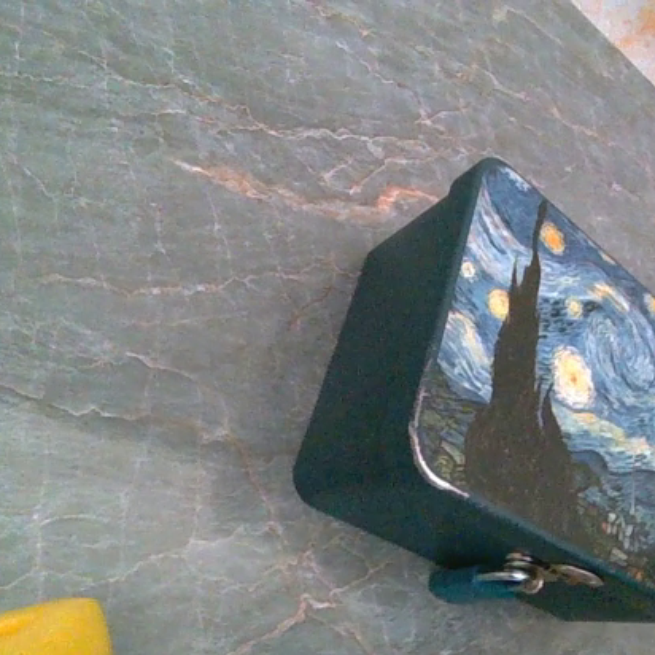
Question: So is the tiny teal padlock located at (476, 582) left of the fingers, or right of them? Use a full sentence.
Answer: Horizontally, the tiny teal padlock located at (476, 582) is offset from the gripper to the right.

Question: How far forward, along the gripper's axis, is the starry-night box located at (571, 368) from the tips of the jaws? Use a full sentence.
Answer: Measured along the approach axis, the fingertips are short of the starry-night box located at (571, 368) by 5.3 in.

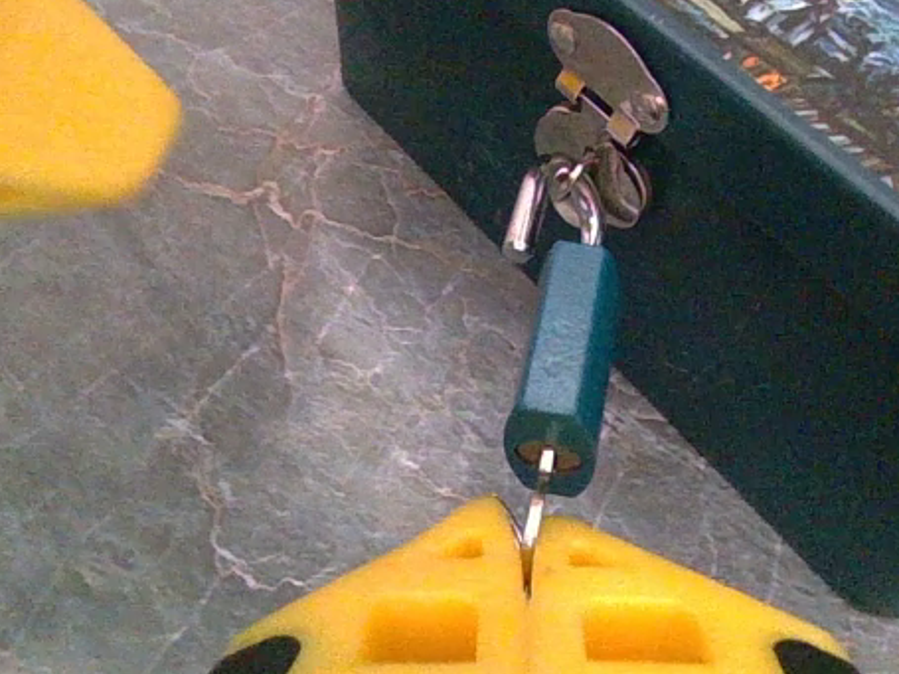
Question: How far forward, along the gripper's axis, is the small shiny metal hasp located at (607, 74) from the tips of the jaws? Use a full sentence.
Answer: Measured along the approach axis, the fingertips are short of the small shiny metal hasp located at (607, 74) by 1.3 in.

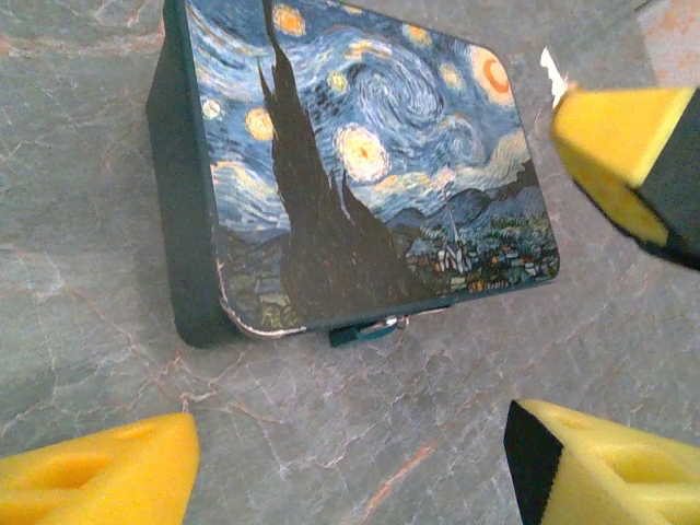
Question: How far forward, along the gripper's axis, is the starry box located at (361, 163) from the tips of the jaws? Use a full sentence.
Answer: Measured along the approach axis, the fingertips are short of the starry box by 3.5 in.

